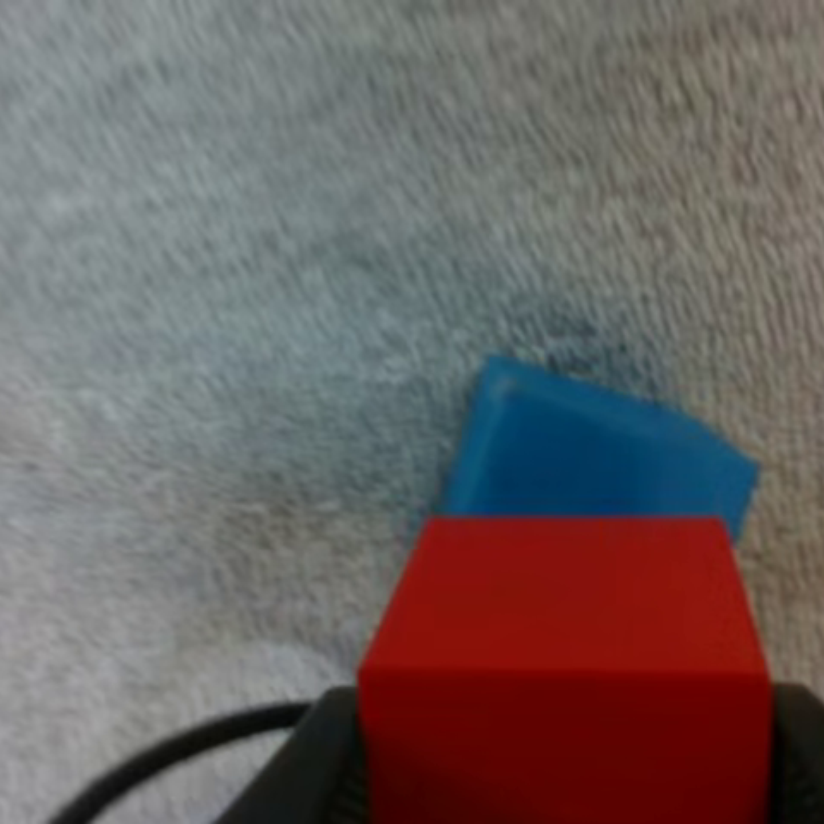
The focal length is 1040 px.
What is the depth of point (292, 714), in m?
0.184
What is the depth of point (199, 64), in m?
0.161
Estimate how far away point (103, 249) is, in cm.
16.6
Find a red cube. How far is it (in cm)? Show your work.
Location: (563, 670)
Endpoints: (361, 671), (766, 671)
Size in pixels = 766 - 361 = 405 px
Real size ≈ 3.5 cm
Depth = focal length · real size / size in pixels = 1040 · 3.5 / 405 = 9.0 cm
